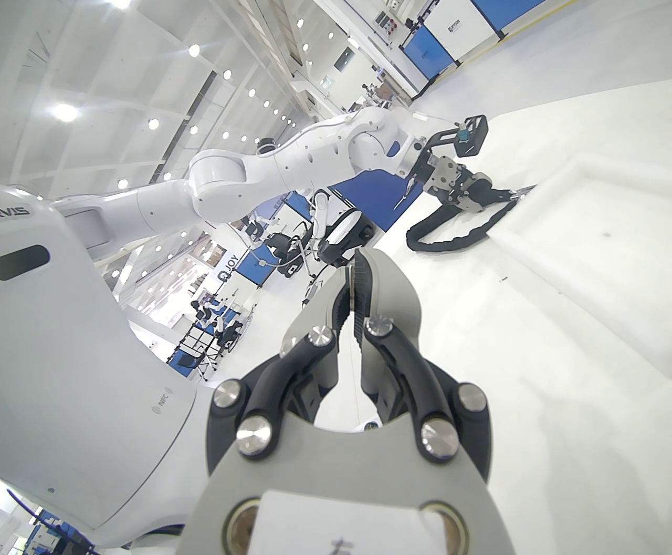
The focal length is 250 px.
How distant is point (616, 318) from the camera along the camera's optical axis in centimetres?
19.7

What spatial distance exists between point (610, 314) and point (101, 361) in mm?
527

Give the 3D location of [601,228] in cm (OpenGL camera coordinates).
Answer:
(28.7, 4.4, -26.9)

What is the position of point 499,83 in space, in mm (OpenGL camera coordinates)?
(1576, 1860, -2456)

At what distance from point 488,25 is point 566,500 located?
200.44 inches

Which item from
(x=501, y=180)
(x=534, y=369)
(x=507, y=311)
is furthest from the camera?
(x=501, y=180)

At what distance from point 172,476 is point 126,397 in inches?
4.27

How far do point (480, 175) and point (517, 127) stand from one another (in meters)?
0.240

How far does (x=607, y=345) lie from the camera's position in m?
0.215

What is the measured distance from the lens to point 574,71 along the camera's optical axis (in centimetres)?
156.4

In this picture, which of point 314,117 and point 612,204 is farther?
point 314,117

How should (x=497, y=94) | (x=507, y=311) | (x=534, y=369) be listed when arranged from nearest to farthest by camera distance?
1. (x=534, y=369)
2. (x=507, y=311)
3. (x=497, y=94)

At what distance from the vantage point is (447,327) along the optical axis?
0.371 m

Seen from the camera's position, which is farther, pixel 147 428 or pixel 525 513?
pixel 147 428

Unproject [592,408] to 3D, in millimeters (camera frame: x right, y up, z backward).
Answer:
(206, -117, -196)

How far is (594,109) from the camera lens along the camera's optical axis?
39.5cm

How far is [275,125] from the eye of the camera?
20.026 feet

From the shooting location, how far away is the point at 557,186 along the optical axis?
1.072ft

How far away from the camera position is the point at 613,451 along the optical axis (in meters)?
0.169

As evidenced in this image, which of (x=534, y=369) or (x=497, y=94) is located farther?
(x=497, y=94)

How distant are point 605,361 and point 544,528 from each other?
0.145 m

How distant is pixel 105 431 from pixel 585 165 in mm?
645

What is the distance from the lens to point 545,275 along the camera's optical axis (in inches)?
10.96
